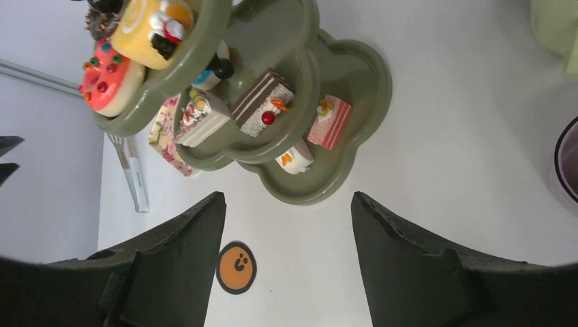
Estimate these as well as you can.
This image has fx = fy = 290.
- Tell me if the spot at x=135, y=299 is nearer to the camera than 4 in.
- Yes
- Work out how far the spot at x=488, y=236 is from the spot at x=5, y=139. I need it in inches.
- 29 in
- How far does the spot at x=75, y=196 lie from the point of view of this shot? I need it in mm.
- 829 mm
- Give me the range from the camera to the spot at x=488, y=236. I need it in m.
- 0.29 m
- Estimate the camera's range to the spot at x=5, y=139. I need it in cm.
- 50 cm
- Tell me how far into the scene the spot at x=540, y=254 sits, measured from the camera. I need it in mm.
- 265 mm
